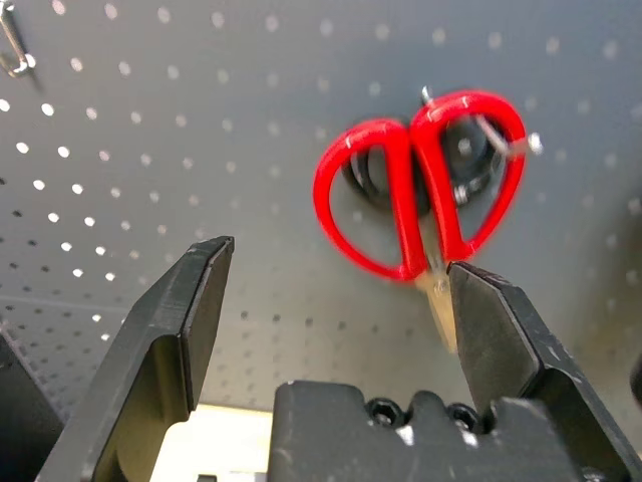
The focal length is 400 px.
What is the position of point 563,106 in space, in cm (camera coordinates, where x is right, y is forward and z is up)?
(11.0, 17.0, 6.2)

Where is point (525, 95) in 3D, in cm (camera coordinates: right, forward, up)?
(9.2, 16.9, 6.6)

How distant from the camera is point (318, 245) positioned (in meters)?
0.234

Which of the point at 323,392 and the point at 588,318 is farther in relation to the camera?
the point at 588,318

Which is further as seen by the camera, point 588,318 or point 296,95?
point 588,318

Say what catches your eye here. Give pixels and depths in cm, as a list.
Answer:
- red-handled scissors [401, 201]: 17.4 cm
- pegboard [272, 160]: 20.2 cm

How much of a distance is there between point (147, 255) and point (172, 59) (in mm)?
127

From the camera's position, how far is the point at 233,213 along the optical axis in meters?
0.226

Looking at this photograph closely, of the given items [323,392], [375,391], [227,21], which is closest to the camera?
[323,392]

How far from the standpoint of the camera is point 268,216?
0.225 meters

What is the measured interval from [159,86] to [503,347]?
0.589 feet

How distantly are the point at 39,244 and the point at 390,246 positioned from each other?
0.746ft

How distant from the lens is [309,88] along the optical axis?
0.178m

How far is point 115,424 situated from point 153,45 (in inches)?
6.53

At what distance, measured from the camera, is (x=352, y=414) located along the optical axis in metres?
0.061

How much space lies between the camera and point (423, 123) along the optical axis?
0.151m

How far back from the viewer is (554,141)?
18.0 cm

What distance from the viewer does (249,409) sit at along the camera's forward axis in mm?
361
